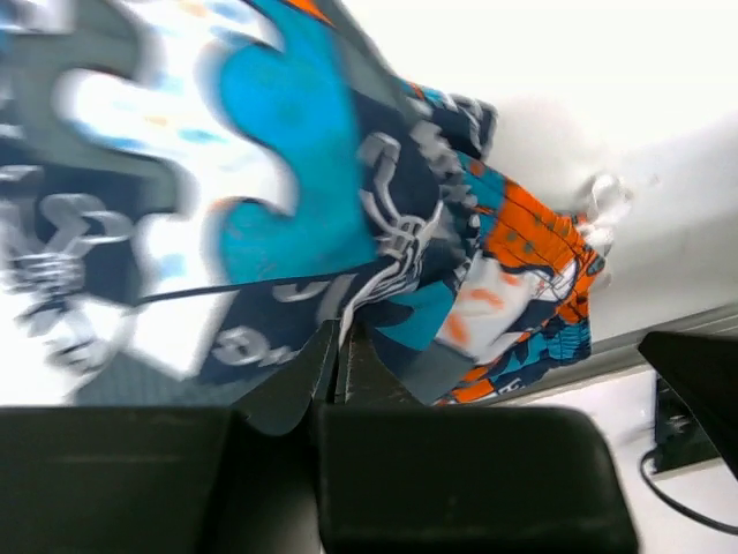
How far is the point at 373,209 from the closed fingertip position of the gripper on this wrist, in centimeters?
4.5

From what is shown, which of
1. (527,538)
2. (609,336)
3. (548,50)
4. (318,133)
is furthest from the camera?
(609,336)

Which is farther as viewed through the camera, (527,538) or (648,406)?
(648,406)

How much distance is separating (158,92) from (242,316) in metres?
0.087

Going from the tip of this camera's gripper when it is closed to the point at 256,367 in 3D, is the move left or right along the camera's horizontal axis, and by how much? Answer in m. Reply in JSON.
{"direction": "left", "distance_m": 0.033}

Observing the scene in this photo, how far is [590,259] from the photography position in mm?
218

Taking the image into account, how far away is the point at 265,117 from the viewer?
159mm

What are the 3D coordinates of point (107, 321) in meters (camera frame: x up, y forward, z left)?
(-0.016, 0.175, 0.099)

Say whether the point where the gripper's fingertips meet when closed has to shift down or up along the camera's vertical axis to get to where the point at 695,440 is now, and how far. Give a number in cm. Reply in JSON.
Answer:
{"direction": "down", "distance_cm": 11.0}

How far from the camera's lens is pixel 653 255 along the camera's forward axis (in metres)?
0.281

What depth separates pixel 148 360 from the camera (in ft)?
0.566

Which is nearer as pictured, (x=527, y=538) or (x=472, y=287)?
(x=527, y=538)

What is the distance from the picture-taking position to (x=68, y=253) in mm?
176

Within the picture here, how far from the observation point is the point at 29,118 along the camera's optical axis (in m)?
0.170

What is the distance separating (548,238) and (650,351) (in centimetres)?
6.4

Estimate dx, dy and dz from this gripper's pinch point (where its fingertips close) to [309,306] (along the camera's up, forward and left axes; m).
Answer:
(0.008, 0.016, 0.013)

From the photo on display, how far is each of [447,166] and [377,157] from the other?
0.030 m

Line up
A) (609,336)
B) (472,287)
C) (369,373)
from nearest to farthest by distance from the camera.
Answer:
(369,373), (472,287), (609,336)

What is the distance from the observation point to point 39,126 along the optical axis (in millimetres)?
170

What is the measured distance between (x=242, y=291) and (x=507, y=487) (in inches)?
5.69

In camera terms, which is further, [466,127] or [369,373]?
[466,127]

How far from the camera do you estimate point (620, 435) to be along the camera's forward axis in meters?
0.354

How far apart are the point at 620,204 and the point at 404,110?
6.69 inches

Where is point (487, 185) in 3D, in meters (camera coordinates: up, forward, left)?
(0.043, 0.201, -0.056)

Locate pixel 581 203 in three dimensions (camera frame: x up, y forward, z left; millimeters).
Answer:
(45, 261, -129)

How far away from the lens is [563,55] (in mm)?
223
